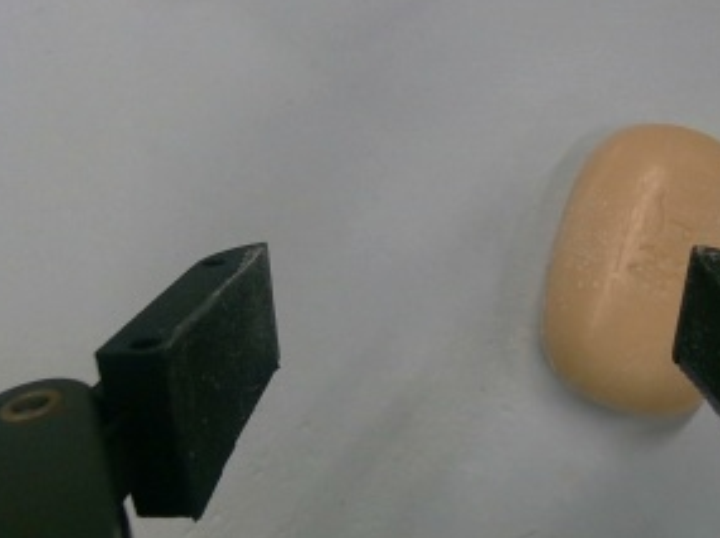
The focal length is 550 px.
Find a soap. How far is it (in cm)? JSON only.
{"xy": [645, 258], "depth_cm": 15.6}
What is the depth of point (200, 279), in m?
0.09
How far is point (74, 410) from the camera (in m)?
0.07
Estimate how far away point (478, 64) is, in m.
0.21
